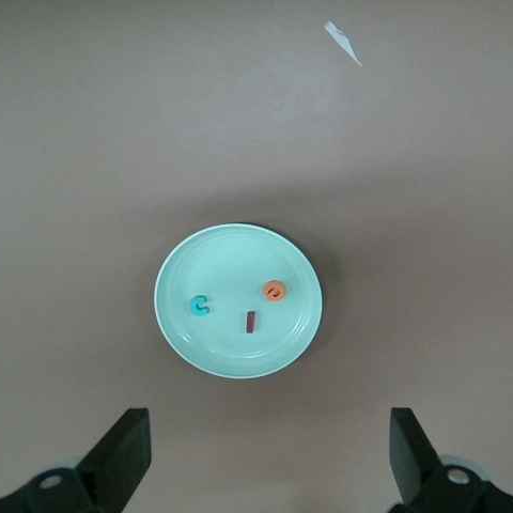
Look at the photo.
The TCP must translate sideways to align with the green plate at pixel (x=226, y=262), by 0.08 m left.
Depth-wise, along the approach, the green plate at pixel (x=226, y=262) lies in front of the fingers by 0.34 m.
